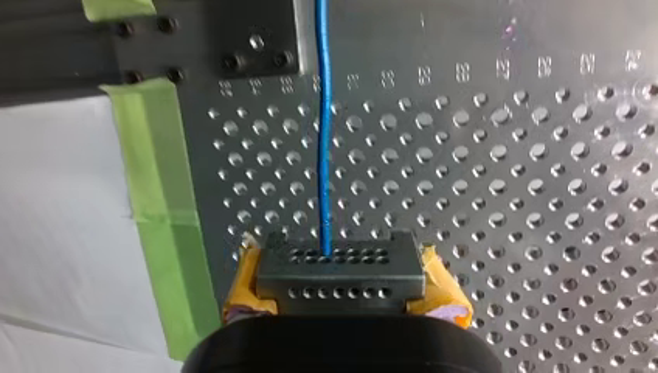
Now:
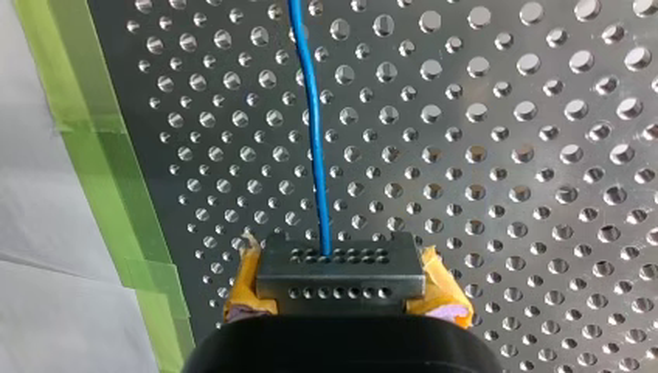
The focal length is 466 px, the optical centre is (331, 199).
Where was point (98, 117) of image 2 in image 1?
[175, 212]
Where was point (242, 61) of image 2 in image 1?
[308, 176]
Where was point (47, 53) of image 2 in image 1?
[139, 159]
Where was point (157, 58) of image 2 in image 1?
[237, 170]
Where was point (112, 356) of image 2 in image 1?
out of view
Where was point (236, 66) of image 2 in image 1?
[303, 180]
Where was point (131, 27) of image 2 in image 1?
[218, 145]
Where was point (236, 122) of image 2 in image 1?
[297, 222]
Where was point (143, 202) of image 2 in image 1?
[202, 284]
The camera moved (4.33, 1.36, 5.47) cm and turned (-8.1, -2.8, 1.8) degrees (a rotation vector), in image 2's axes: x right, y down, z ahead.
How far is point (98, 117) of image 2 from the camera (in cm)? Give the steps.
Same point in image 1: (175, 212)
Lens distortion: small
Without the rotation = (175, 212) rotated by (8.1, 2.8, -1.8) degrees = (199, 151)
Shift in x = 199 - 98 = 101 px
Pixels from centre = 199 - 331 = -132 px
Depth = (focal length * move right - pixels from centre * move ahead) / shift = (466 * 4.33 - (-132) * 5.47) / 101 = (2017.78 - (-722.04)) / 101 = 2739.82 / 101 = 27.1 cm
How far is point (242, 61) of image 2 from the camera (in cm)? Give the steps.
Same point in image 1: (308, 176)
Lens distortion: small
Without the rotation = (308, 176) rotated by (8.1, 2.8, -1.8) degrees = (329, 110)
Shift in x = 329 - 242 = 87 px
Pixels from centre = 329 - 331 = -2 px
Depth = (focal length * move right - pixels from centre * move ahead) / shift = (466 * 4.33 - (-2) * 5.47) / 87 = (2017.78 - (-10.94)) / 87 = 2028.72 / 87 = 23.3 cm
